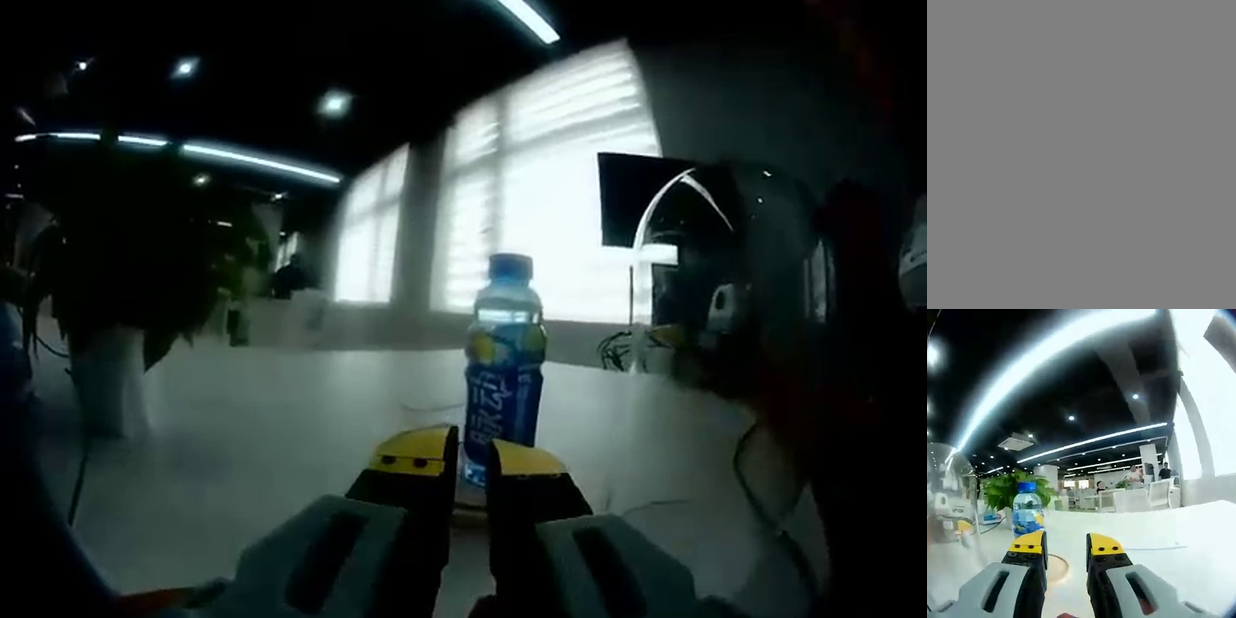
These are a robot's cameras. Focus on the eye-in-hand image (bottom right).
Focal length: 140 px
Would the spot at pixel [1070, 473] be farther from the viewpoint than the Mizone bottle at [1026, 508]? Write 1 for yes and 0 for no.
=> 1
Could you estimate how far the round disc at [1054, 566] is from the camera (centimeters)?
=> Approximately 25.2 cm.
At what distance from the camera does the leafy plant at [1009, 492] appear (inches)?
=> Approximately 20.7 in.
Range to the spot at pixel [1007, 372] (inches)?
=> Approximately 67.4 in.
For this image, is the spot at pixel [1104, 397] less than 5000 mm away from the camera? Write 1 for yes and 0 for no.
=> 1
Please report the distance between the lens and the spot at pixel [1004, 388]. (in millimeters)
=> Approximately 2021 mm.
